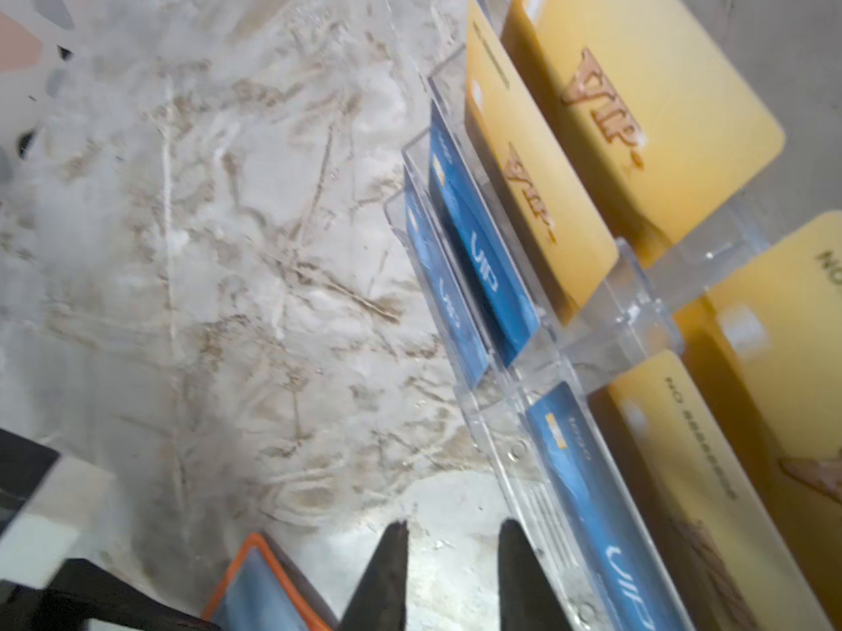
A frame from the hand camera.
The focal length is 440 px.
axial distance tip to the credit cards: 4.4 cm
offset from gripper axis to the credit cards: right by 4.4 cm and up by 8.0 cm
